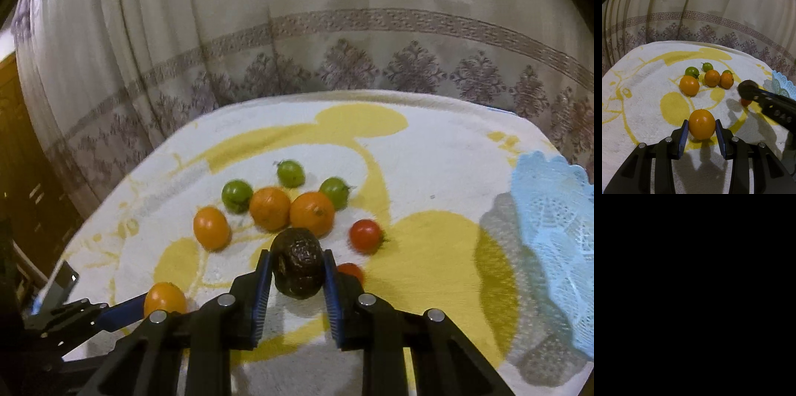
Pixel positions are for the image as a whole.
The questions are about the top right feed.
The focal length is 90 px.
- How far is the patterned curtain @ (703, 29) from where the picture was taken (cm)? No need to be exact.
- That's 42 centimetres.
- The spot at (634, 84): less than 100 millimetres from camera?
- No
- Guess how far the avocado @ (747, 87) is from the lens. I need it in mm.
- I'd estimate 141 millimetres.
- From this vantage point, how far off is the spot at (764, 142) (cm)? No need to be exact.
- It's 14 centimetres away.
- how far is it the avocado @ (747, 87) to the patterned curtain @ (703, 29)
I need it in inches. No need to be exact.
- They're about 18 inches apart.
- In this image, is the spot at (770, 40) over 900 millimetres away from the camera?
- No
